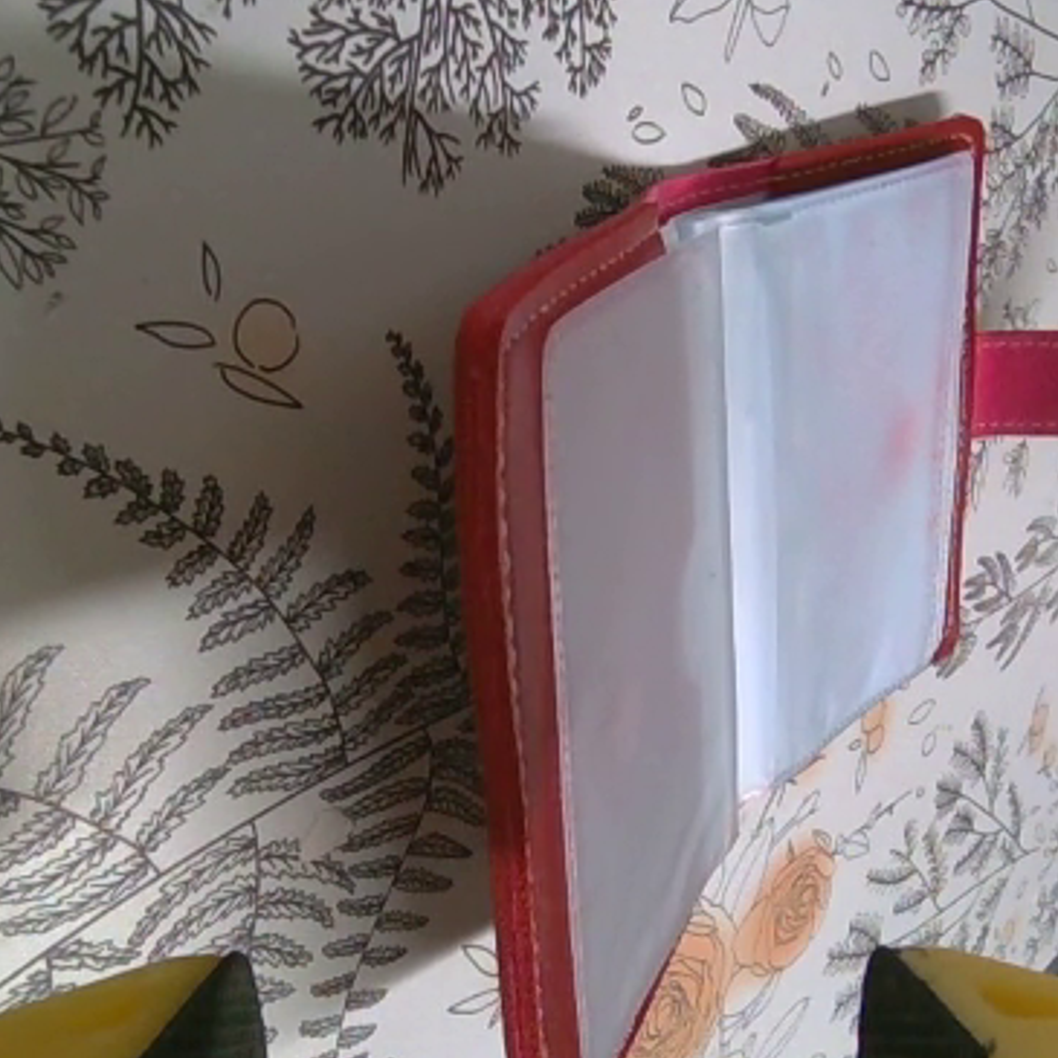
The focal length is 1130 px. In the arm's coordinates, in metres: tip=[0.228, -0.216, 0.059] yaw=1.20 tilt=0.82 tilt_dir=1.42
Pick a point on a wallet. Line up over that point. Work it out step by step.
Wallet: at (720, 404)
Going straight down, the gripper lands at: (252, 815)
Gap right in the image ≈ 0.069 m
Gap up in the image ≈ 0.040 m
Image right, in the arm's axes = (cos(yaw), sin(yaw)) = (cos(1.20), sin(1.20)) = (0.362, 0.932)
Image up, in the arm's axes = (-sin(yaw), cos(yaw)) = (-0.932, 0.362)
Move = gap right × image right + gap up × image up = 0.069 × (0.362, 0.932) + 0.040 × (-0.932, 0.362) = (-0.012, 0.079) m
Goal = tip + move = (0.228, -0.216) + (-0.012, 0.079) = (0.216, -0.137) m
Length of the move = √((-0.012)² + 0.079²) = 0.080 m
Lined up before moving (within 0.02 m)? 0.080 ≥ 0.02, so no
